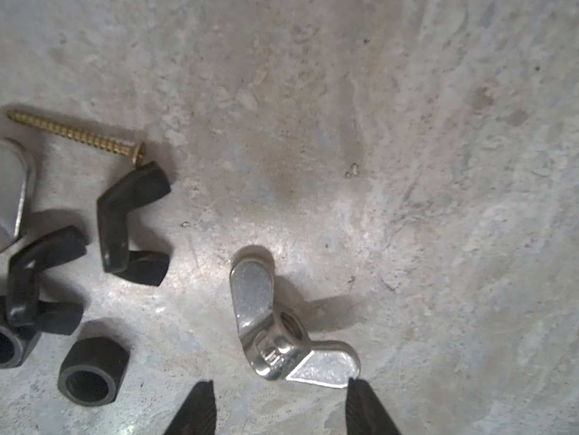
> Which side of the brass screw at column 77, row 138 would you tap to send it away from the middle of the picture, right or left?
right
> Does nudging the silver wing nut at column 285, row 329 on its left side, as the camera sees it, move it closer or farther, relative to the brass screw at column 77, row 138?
farther
